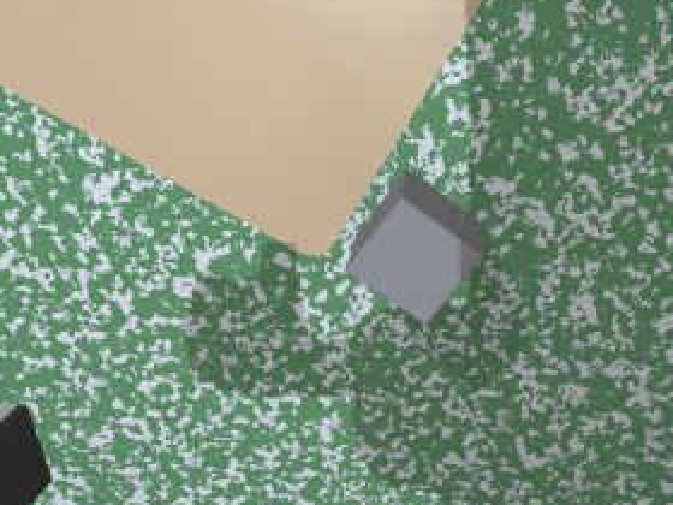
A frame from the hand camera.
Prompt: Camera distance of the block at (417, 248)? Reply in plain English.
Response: The camera is separated from the block at (417, 248) by 19.6 centimeters.

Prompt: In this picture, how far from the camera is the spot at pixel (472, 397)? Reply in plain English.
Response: The spot at pixel (472, 397) lies at roughly 24.7 centimeters from the camera.

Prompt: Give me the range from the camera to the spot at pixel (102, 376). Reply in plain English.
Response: Looking through the camera, the spot at pixel (102, 376) is about 26.3 centimeters away.

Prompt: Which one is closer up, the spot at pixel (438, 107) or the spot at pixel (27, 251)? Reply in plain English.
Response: Between the spot at pixel (438, 107) and the spot at pixel (27, 251), the lens is nearest to the spot at pixel (438, 107).

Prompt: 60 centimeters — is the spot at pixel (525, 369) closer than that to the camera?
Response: yep

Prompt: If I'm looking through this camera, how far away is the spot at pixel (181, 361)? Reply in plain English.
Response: The depth of the spot at pixel (181, 361) is 25.7 centimeters.

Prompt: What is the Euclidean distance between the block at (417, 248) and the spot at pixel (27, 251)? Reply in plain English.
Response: As the crow flies, the block at (417, 248) to the spot at pixel (27, 251) is 12.8 centimeters.

